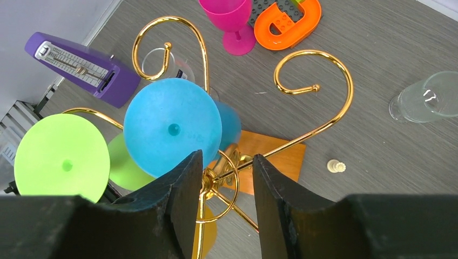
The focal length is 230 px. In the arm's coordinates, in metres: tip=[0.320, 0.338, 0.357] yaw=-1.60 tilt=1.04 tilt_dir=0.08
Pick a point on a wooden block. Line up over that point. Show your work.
Wooden block: pixel (256, 144)
Where the gripper would land: (259, 163)
Offset right in the image ≈ -0.004 m
Offset up in the image ≈ 0.037 m
Image right, in the arm's axes = (cos(yaw), sin(yaw)) = (cos(-1.60), sin(-1.60)) = (-0.029, -1.000)
Image up, in the arm's axes = (-sin(yaw), cos(yaw)) = (1.000, -0.029)
Move = offset right * image right + offset up * image up = -0.004 * (-0.029, -1.000) + 0.037 * (1.000, -0.029) = (0.037, 0.003) m
Target = tip + move = (0.320, 0.338) + (0.037, 0.003) = (0.357, 0.341) m
Length of the move = sqrt(0.037^2 + 0.003^2) = 0.037 m
Lined up before the move (within 0.02 m)? 0.037 >= 0.02, so no
